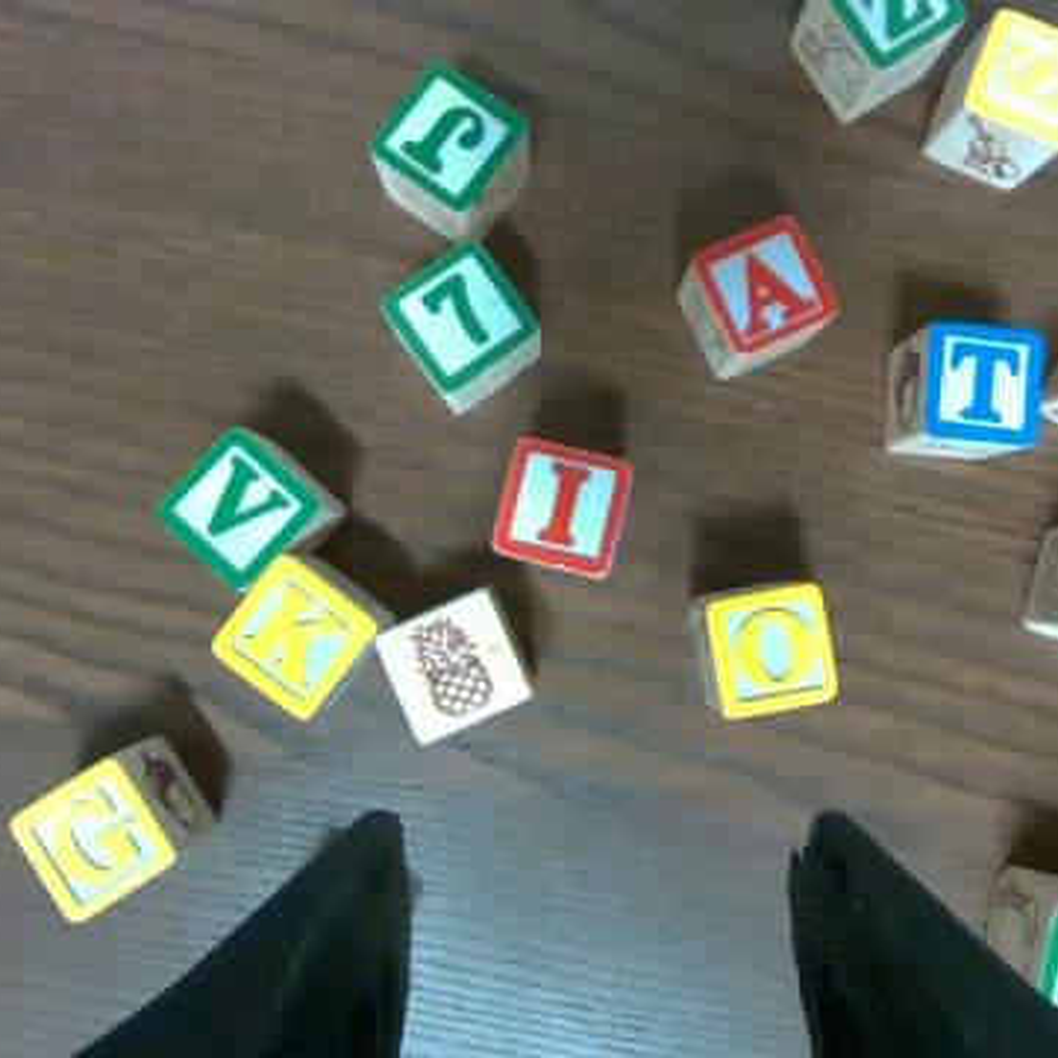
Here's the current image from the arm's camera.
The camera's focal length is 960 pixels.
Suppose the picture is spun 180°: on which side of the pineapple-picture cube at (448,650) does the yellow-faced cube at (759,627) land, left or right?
left

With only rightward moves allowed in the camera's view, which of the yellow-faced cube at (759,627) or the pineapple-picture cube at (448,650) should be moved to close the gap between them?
the pineapple-picture cube

